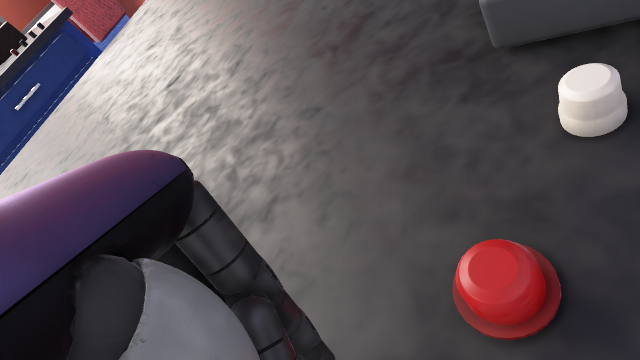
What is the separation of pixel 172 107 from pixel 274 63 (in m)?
0.249

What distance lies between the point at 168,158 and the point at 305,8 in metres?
0.629

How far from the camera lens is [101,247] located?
0.400 feet

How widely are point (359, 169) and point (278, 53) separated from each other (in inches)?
13.75

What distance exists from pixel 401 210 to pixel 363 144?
0.346 ft

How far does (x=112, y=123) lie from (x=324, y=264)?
29.82 inches

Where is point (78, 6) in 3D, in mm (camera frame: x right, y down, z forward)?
(-2629, -1889, 4550)

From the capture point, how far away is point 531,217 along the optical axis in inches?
12.06

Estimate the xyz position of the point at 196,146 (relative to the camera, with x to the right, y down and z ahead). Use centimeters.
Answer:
(-19.4, -5.3, 65.6)

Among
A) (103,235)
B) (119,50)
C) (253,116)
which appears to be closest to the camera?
(103,235)

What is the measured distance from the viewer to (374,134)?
0.451 metres

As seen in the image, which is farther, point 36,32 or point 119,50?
point 36,32

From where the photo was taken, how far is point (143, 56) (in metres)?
1.133

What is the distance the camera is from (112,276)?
0.383 feet

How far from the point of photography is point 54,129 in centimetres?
117.9

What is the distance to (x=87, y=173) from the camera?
14.5 centimetres

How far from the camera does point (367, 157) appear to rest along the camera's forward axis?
1.429 feet

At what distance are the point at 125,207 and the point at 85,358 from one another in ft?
0.166

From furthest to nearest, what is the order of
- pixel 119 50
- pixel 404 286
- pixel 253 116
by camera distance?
pixel 119 50 > pixel 253 116 > pixel 404 286

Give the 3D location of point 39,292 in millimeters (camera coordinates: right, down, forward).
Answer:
(-64, 26, 96)

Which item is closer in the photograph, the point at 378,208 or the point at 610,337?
the point at 610,337

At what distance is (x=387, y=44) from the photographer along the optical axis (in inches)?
21.24

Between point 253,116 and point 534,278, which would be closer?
point 534,278
